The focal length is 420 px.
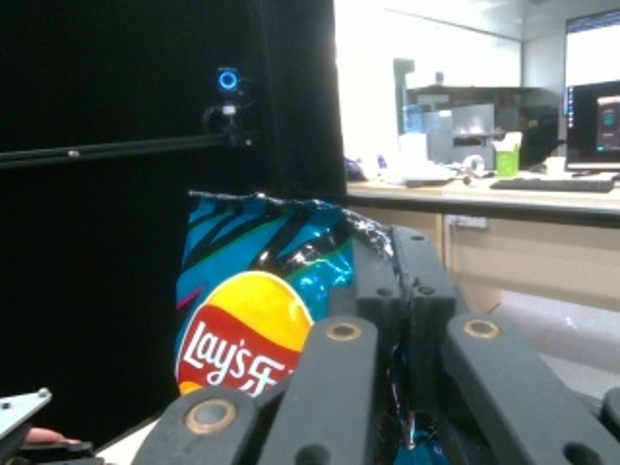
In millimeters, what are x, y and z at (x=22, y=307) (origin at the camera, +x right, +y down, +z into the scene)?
(-772, 202, 1200)

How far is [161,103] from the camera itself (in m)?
1.409

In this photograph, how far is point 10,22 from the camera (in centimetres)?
114.7

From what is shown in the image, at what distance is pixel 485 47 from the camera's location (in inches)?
169.76

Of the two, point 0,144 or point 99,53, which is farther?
point 99,53

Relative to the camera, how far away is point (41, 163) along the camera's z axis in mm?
1184

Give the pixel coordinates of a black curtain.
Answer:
(84,223)

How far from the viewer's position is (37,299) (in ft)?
4.008

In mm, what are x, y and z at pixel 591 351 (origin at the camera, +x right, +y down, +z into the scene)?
(1239, 525, 1731)

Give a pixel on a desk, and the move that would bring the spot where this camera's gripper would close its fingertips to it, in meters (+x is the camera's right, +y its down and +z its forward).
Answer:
(566,208), offset (0.648, -0.072, 0.924)

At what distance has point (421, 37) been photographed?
13.696 ft

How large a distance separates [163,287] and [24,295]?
378mm

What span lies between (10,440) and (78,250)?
105.6 centimetres

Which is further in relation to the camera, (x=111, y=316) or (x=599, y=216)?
(x=111, y=316)

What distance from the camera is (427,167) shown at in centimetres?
211.3

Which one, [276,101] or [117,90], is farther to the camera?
[276,101]

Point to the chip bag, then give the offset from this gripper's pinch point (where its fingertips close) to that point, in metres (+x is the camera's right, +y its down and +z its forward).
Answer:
(262,307), offset (-0.034, 0.014, 0.022)

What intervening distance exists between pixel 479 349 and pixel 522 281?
1.768 m

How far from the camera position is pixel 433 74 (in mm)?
4335

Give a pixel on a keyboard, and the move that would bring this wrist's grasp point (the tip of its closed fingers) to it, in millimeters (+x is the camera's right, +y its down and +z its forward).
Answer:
[553, 183], offset (937, -204, 1460)

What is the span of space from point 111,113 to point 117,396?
0.881 meters
